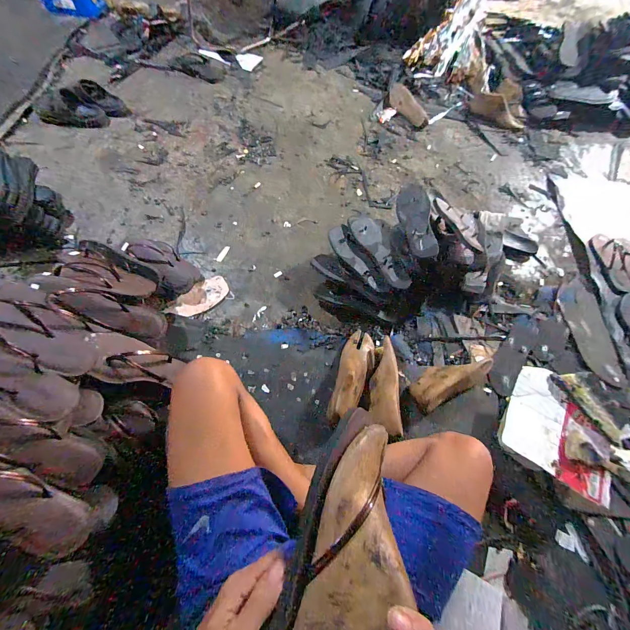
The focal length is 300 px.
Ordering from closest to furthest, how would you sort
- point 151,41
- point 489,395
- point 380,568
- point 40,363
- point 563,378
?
point 380,568 → point 40,363 → point 563,378 → point 489,395 → point 151,41

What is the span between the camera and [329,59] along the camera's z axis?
4.762 ft

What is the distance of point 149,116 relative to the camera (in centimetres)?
125.0

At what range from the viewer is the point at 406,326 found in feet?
2.693

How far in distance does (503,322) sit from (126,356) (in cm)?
94.3

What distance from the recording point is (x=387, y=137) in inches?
48.41

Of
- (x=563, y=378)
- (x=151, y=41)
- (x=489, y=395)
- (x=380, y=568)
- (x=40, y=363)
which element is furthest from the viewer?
(x=151, y=41)

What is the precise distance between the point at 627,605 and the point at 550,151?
4.753 feet

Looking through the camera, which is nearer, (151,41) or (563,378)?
(563,378)

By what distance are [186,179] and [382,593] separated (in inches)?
47.10

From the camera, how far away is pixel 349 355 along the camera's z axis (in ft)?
2.450

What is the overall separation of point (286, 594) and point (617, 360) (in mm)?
1031

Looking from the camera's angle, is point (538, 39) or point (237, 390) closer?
point (237, 390)

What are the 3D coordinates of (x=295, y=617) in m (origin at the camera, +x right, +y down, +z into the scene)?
(-0.016, 0.254, 0.254)

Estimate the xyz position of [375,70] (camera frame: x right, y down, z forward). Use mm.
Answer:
(283, -1137, 1410)

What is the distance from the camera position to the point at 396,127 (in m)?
1.246

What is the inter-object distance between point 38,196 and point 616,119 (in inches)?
84.39

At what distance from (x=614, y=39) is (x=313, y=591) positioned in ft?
6.569

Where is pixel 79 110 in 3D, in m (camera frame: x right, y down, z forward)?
(-0.925, -0.804, 1.191)

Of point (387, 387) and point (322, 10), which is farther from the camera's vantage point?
point (322, 10)

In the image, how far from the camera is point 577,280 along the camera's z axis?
95.8 centimetres

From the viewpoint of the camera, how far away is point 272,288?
0.874 meters

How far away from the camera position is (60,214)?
920mm
